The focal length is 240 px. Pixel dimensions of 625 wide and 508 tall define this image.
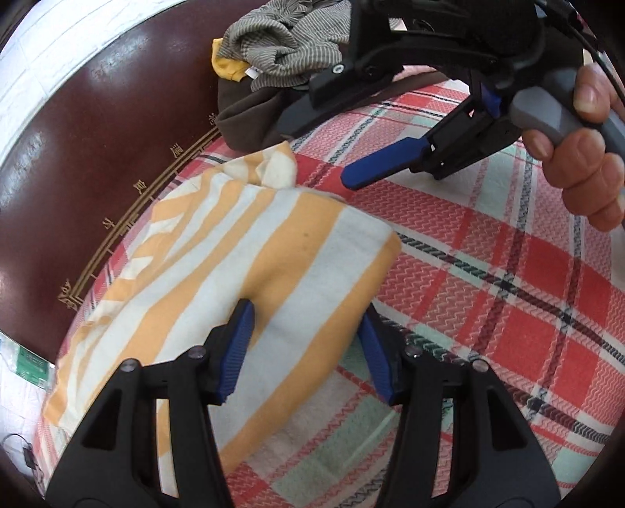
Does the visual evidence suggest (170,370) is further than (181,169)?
No

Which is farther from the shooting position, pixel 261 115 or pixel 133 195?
pixel 133 195

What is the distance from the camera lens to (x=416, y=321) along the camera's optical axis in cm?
10.2

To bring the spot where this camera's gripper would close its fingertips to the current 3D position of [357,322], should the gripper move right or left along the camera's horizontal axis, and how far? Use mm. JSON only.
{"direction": "right", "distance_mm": 25}

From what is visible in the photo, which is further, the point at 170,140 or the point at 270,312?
the point at 170,140

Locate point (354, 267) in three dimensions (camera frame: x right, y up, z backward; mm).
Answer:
(23, -9, -108)

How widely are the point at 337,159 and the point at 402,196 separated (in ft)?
0.217

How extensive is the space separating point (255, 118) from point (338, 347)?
199 mm

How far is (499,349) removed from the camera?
77 millimetres

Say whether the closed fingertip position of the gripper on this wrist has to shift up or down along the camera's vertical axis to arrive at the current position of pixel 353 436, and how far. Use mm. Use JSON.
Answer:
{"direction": "down", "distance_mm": 52}

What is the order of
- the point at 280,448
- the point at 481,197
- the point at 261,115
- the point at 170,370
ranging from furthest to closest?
the point at 261,115, the point at 481,197, the point at 280,448, the point at 170,370

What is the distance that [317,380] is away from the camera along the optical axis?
9.9 centimetres

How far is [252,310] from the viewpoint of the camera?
10.9 centimetres

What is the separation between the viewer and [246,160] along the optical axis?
7.76 inches

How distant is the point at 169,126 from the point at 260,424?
35.0 centimetres

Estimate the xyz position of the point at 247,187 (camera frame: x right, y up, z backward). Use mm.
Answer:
(-41, 45, -174)

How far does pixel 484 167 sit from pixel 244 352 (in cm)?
18.5

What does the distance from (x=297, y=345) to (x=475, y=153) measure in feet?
0.501

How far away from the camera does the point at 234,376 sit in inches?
3.13

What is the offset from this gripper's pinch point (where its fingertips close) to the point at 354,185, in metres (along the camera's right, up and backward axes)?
(0.030, 0.071, -0.005)

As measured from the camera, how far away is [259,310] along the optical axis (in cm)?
11.1

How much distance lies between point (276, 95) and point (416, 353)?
0.791 feet

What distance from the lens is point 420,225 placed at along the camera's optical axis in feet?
0.418

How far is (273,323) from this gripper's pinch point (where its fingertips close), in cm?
2.7

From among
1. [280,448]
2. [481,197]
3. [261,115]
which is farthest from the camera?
[261,115]

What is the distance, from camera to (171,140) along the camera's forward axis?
27.8 centimetres

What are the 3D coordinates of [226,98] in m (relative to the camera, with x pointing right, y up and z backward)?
(-0.090, 0.178, -0.237)
